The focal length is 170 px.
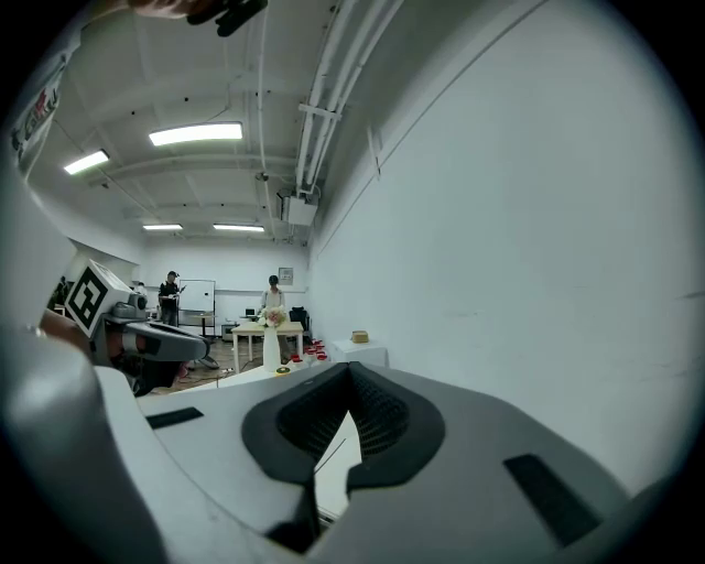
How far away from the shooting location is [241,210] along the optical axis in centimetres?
380.6

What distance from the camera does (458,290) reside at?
595 millimetres

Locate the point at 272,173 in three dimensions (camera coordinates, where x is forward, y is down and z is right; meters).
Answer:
(2.581, -1.921, -1.419)

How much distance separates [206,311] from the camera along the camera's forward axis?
4145 millimetres

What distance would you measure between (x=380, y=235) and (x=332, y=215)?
1802mm

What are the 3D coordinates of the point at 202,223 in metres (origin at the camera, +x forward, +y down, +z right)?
(3.847, -1.656, -4.422)

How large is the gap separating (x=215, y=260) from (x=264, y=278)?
1.78 m

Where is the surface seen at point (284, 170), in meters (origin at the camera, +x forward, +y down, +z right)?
(2.714, -2.061, -1.245)

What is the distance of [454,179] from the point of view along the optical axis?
0.59 m

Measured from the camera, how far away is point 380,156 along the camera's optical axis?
1.19 m

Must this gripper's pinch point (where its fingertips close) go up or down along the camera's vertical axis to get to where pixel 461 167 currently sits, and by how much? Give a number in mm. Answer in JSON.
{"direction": "up", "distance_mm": 525}

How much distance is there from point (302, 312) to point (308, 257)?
181.0 centimetres

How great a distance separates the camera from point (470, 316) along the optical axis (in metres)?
0.54

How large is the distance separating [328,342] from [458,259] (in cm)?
236.6

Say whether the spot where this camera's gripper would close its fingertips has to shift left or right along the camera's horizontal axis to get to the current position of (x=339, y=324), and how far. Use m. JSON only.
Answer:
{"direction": "left", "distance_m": 0.126}

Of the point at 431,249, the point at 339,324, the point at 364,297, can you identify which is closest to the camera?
the point at 431,249

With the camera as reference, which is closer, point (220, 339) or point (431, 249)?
point (431, 249)

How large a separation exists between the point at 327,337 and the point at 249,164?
341.9cm

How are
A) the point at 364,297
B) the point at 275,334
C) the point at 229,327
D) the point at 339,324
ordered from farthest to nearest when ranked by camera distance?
the point at 229,327 > the point at 339,324 > the point at 364,297 > the point at 275,334

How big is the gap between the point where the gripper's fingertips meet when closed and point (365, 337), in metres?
1.02

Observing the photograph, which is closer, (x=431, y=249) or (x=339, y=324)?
(x=431, y=249)

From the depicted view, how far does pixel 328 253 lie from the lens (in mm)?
2784

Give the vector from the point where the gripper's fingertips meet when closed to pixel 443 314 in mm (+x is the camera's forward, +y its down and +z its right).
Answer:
(553, 104, 412)

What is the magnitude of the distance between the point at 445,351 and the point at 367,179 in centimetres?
151.4

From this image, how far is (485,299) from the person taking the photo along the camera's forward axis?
48.7 centimetres

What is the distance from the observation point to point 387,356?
103.3cm

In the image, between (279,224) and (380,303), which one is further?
(279,224)
